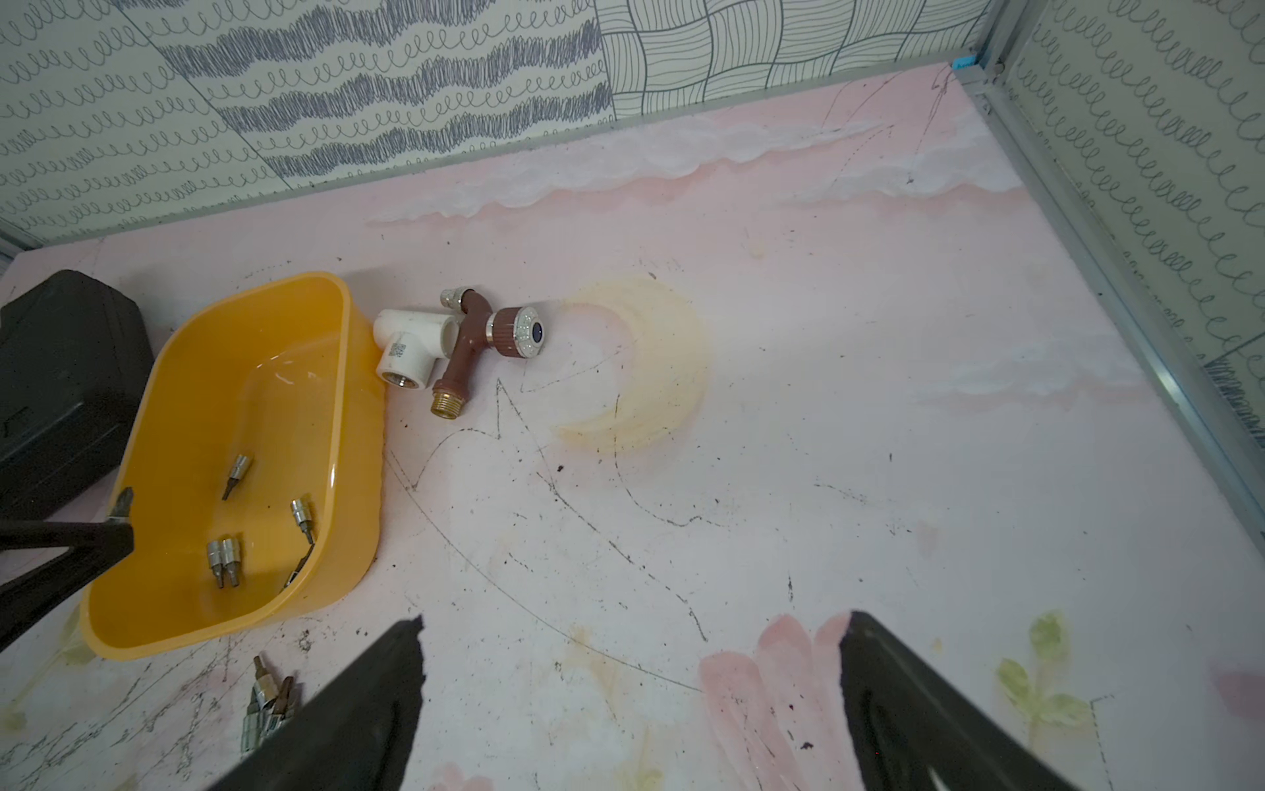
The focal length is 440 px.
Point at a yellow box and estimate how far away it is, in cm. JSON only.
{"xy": [265, 383], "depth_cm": 39.8}
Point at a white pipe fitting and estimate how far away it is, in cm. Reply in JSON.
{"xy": [415, 336], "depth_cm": 35.3}
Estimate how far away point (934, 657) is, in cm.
24.2
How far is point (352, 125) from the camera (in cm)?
49.0
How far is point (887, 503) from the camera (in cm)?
27.8
